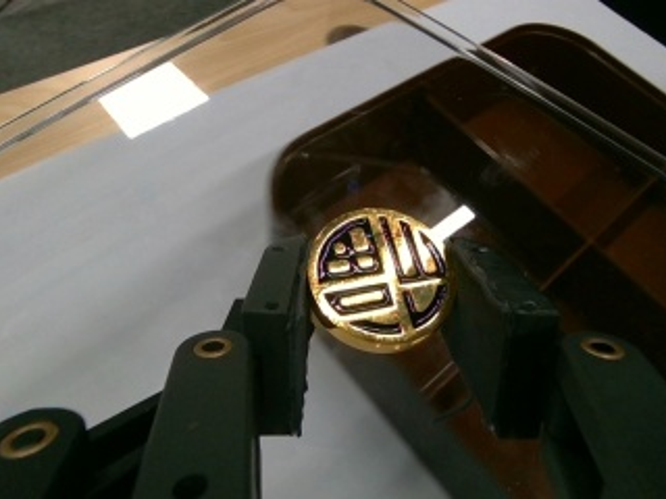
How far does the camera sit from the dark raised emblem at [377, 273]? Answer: 3.8 inches
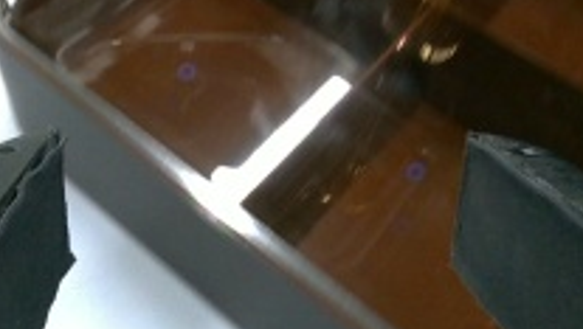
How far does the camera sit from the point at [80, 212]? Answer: 8.6 inches
